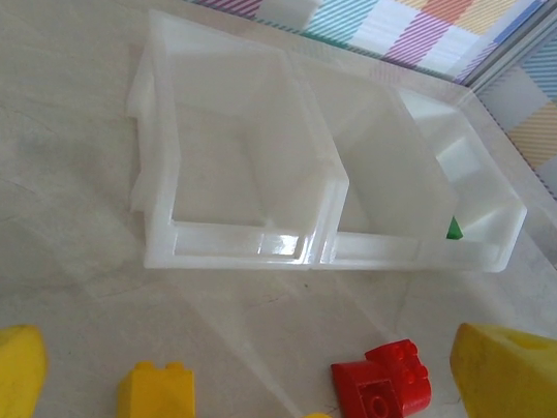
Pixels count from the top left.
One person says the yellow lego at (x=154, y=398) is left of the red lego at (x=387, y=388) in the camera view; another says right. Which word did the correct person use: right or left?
Left.
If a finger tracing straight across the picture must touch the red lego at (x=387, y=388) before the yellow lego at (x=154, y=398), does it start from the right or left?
Right.
